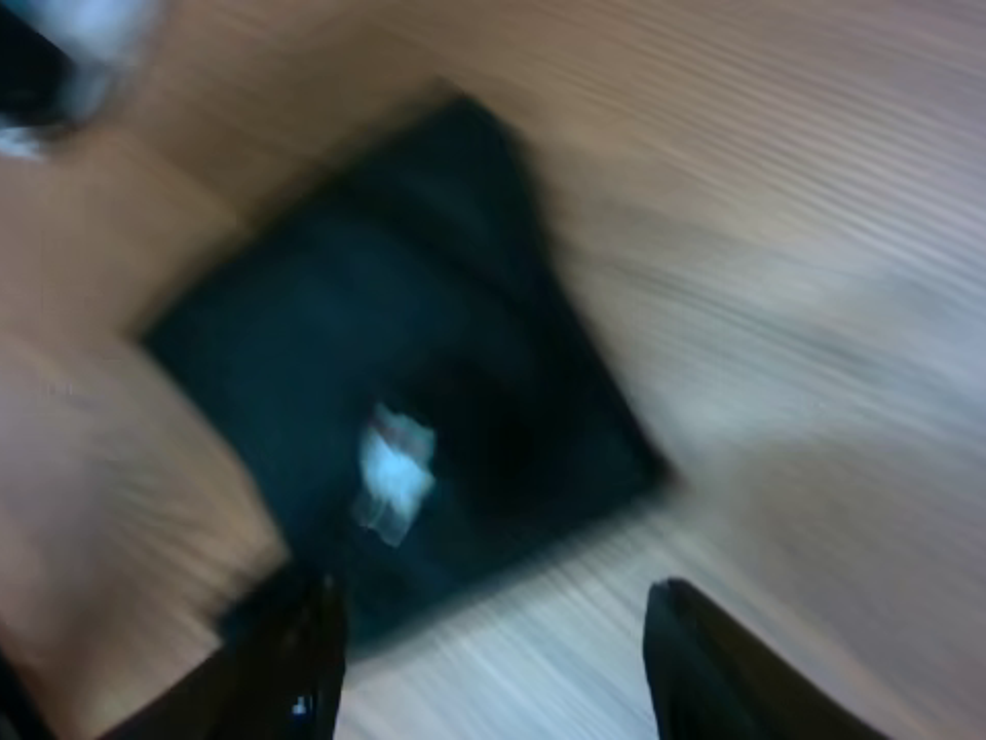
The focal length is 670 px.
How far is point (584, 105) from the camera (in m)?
0.281
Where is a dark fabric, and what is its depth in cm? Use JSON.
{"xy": [387, 305], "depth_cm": 29.6}
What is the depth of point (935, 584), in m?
0.223
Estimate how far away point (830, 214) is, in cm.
23.9
